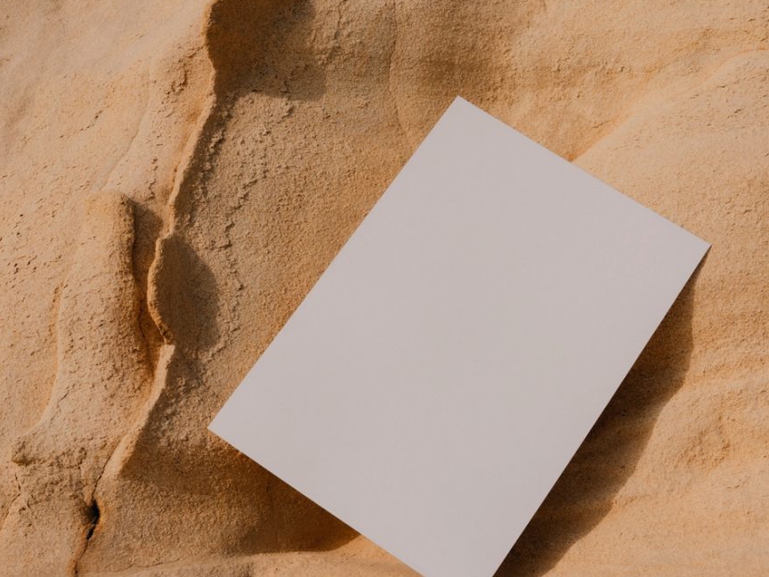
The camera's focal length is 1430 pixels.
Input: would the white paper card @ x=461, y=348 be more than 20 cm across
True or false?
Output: false
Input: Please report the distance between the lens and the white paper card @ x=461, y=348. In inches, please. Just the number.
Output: 27.4
